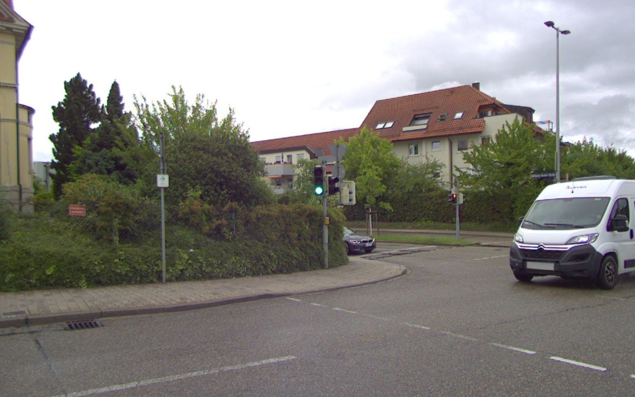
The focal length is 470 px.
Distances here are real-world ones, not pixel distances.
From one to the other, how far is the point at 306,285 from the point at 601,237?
266 inches

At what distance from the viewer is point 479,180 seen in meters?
37.3

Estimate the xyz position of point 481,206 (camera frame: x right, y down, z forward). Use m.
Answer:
(12.82, 0.61, 38.36)

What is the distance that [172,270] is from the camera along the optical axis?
9810 mm

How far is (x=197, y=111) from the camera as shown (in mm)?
16926

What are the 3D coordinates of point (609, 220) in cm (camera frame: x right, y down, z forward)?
(661, 49, 1141)

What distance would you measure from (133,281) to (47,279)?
1587 mm

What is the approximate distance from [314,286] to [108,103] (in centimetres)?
1319

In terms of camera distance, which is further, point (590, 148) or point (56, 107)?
point (590, 148)

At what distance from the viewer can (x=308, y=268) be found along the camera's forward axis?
12.9 meters

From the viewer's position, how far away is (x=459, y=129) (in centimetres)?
4639

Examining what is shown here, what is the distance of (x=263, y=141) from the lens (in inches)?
2691

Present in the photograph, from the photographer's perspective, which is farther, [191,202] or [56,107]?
[56,107]

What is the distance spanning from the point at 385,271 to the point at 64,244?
26.7 feet

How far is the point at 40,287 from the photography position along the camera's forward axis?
7956 millimetres

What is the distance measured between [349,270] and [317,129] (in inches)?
2044

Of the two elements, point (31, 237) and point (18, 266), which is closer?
point (18, 266)

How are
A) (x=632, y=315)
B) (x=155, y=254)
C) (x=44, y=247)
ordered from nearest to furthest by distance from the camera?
1. (x=632, y=315)
2. (x=44, y=247)
3. (x=155, y=254)

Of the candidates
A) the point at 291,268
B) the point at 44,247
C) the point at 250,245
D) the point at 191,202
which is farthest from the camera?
the point at 291,268

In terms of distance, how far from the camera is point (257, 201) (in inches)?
532

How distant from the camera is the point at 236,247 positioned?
1110cm

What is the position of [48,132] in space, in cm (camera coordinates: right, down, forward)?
(-1247, -295, 2044)

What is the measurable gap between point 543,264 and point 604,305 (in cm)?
355
